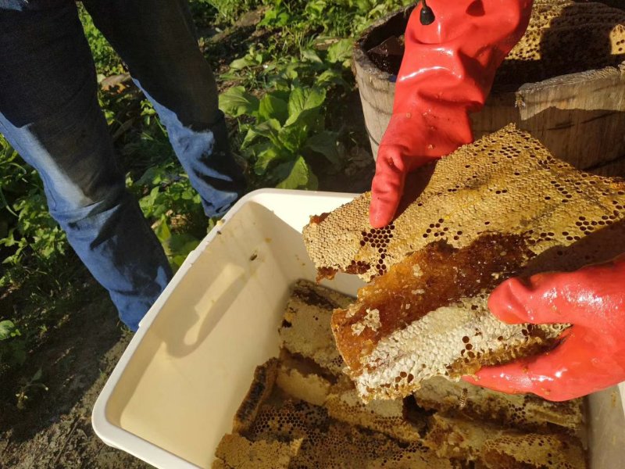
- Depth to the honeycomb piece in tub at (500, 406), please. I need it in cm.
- ~88.9 centimetres
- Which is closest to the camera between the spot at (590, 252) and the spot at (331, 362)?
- the spot at (590, 252)
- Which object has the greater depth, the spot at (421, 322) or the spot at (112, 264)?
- the spot at (112, 264)
